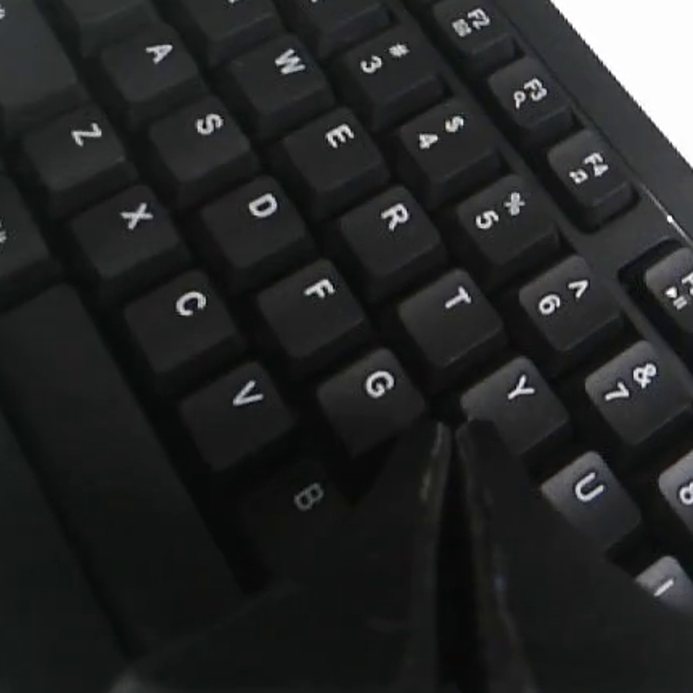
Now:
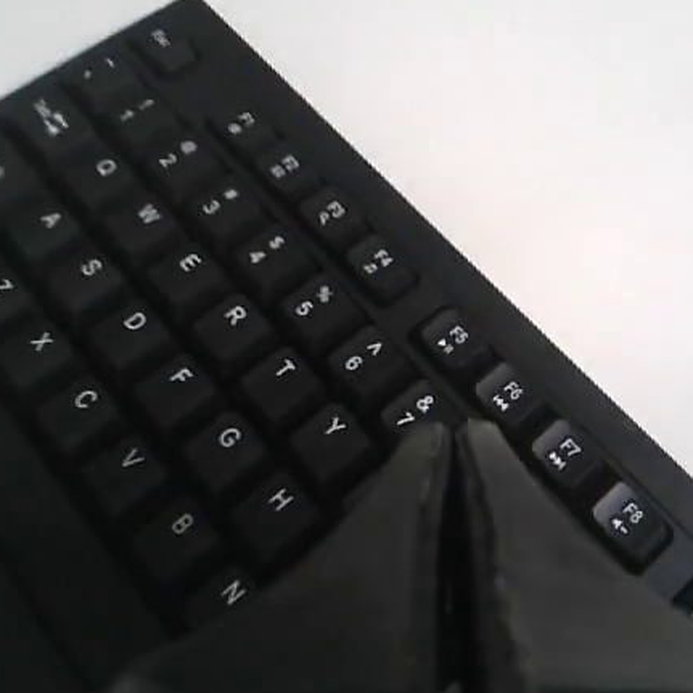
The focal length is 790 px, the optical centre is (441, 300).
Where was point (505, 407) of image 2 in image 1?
out of view
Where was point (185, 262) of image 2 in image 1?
[333, 135]
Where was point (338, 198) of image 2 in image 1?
[539, 75]
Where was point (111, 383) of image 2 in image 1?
[225, 286]
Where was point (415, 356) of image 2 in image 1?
[628, 306]
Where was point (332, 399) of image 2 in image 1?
[518, 351]
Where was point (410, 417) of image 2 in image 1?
[624, 391]
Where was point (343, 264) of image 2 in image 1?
[539, 166]
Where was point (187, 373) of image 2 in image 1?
[327, 288]
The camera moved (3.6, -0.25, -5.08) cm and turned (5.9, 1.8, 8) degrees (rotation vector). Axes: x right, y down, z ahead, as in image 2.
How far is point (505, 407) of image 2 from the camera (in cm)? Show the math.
Match in image 1: out of view, so can't triangulate
Depth by eye ≈ 18.3 cm
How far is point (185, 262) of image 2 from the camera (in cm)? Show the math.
Match in image 1: (333, 135)
Lens distortion: small
Without the rotation = (333, 135) rotated by (-5.9, -1.8, -8) degrees = (293, 236)
Disparity in x = 293 - 185 = 108 px
Pixels from centre = 293 - 441 = -148 px
Depth = (focal length * move right - pixels from centre * move ahead) / disparity = (790 * 3.6 - (-148) * (-5.08)) / 108 = (2844 - 751.84) / 108 = 2092.16 / 108 = 19.4 cm
